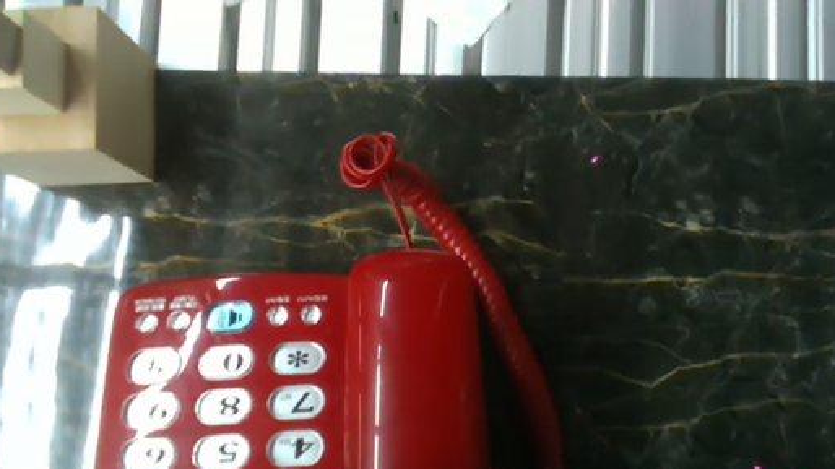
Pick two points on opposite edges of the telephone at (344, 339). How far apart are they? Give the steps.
True size ≈ 17.6 cm
Endpoints: (106, 390), (510, 305)
Size in the image = √((510 - 106)² + (390 - 305)²) = 413 px
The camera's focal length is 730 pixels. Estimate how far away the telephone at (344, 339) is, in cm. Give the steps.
Depth = focal length · true size / size in the image = 730 · 17.6 / 413 = 31.1 cm
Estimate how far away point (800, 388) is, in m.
0.34
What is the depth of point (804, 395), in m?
0.33
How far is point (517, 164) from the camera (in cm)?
35.0
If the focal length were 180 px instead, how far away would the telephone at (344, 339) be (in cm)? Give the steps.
Depth = focal length · true size / size in the image = 180 · 17.6 / 413 = 7.7 cm
